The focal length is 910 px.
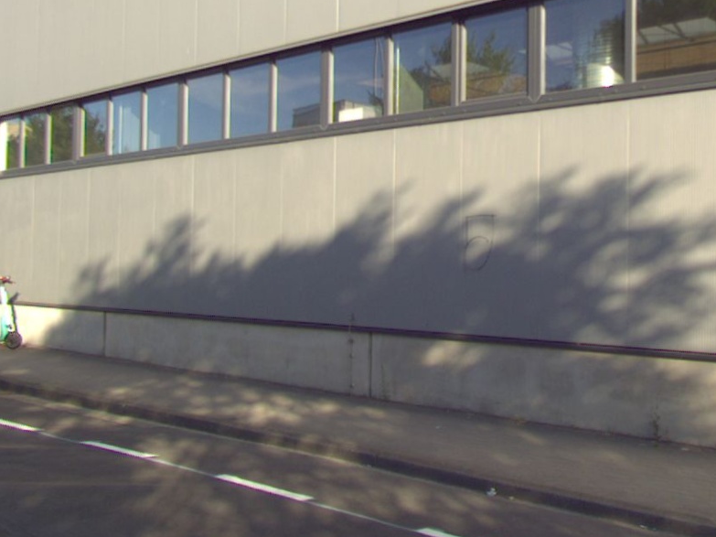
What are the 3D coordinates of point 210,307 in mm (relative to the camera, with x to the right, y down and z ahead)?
(-1992, 522, 12801)

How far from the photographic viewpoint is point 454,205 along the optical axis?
31.5ft

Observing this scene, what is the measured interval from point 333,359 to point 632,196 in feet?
14.4

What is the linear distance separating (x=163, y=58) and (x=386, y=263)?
5.49 m

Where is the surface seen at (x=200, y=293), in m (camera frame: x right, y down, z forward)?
(-2.16, 0.32, 12.97)

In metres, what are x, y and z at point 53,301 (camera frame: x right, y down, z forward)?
(-5.13, 0.54, 16.07)

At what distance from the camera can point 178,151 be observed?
13374mm

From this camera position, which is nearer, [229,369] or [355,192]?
[355,192]

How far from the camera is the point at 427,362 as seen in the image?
32.6ft

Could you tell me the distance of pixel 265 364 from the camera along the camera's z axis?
12.0 m

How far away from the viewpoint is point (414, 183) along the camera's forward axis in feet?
33.0

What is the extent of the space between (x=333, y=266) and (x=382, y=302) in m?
0.93

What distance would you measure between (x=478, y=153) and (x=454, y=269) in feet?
4.02

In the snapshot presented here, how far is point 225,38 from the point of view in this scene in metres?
12.6

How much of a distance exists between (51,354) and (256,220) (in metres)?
4.59

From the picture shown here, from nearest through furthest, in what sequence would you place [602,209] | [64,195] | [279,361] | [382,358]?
[602,209] → [382,358] → [279,361] → [64,195]

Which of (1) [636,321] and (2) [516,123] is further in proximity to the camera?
(2) [516,123]

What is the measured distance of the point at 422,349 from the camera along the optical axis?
32.6ft

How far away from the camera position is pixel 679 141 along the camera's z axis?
7.75 meters

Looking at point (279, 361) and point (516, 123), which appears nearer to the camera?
point (516, 123)

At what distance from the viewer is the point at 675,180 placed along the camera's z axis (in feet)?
25.5

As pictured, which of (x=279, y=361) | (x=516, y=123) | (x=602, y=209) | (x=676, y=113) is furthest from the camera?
(x=279, y=361)

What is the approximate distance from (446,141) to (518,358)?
2.40 metres
